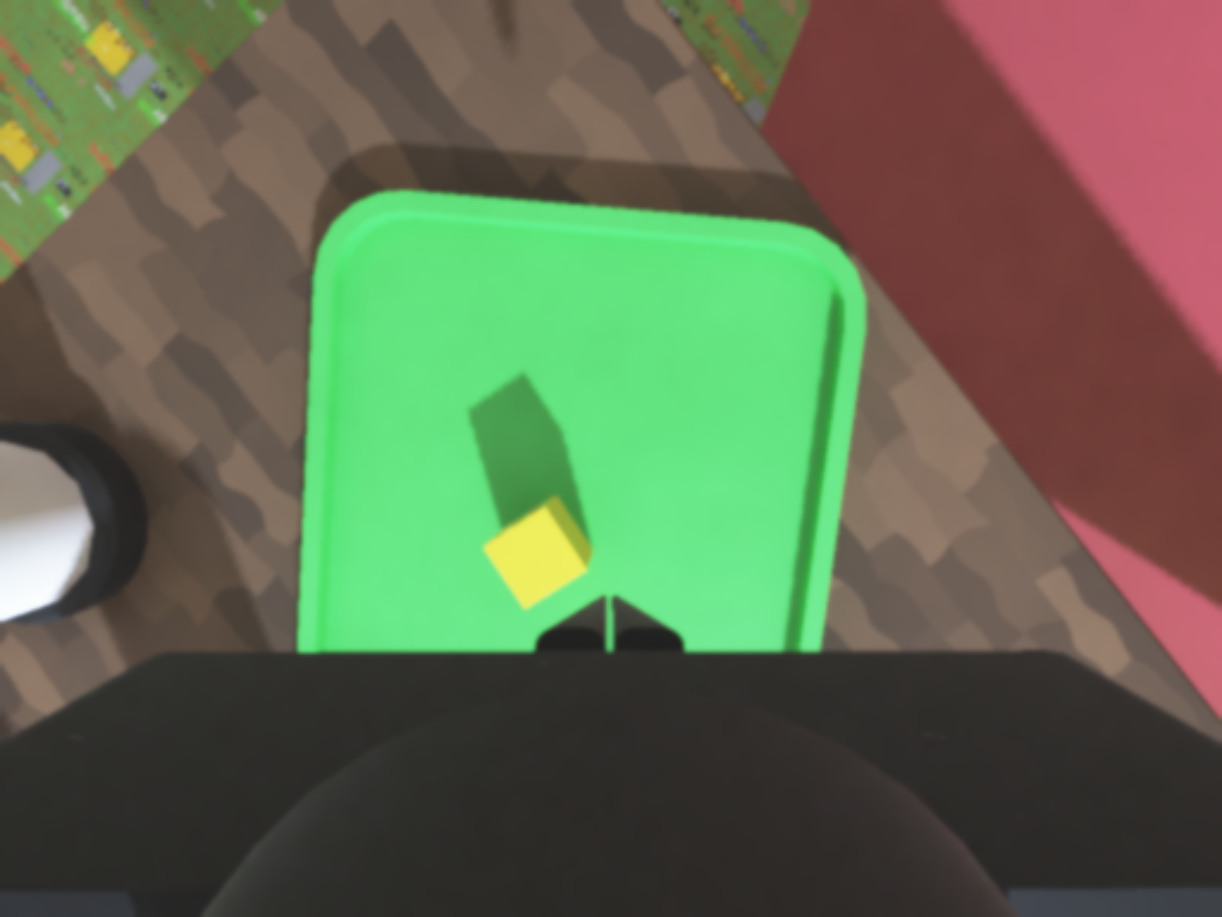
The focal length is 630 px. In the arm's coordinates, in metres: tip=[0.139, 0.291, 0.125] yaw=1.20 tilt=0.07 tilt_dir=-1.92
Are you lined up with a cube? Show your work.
Cube: pixel (540, 552)
Where the gripper would land: (624, 524)
Offset right in the image ≈ -0.031 m
Offset up in the image ≈ -0.006 m
Image right, in the arm's axes = (cos(yaw), sin(yaw)) = (cos(1.20), sin(1.20)) = (0.362, 0.932)
Image up, in the arm's axes = (-sin(yaw), cos(yaw)) = (-0.932, 0.362)
Move = offset right × image right + offset up × image up = -0.031 × (0.362, 0.932) + (-0.006) × (-0.932, 0.362) = (-0.006, -0.031) m
Target = tip + move = (0.139, 0.291) + (-0.006, -0.031) = (0.133, 0.260) m
Distance to move = √((-0.006)² + (-0.031)²) = 0.032 m
Lined up (within 0.02 m)? 0.032 ≥ 0.02, so no
